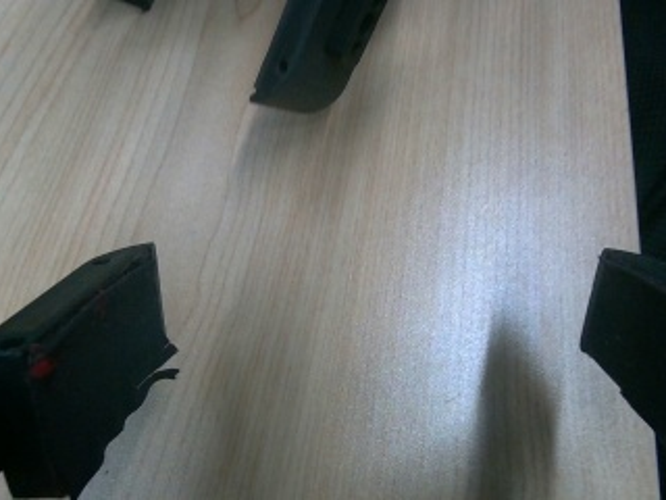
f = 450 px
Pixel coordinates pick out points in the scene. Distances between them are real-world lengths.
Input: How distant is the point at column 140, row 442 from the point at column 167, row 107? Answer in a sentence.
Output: That's roughly 9.7 cm.
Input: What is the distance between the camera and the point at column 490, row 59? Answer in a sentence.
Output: Its depth is about 14.8 cm.
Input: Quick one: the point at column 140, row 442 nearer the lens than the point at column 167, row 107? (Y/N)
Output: Y.
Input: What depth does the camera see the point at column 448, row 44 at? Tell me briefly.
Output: Approximately 15.0 cm.
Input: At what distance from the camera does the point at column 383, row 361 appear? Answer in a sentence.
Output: It's about 11.2 cm away.
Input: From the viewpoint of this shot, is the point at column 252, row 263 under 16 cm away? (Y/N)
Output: Y.
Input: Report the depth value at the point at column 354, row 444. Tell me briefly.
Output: 10.5 cm, roughly.
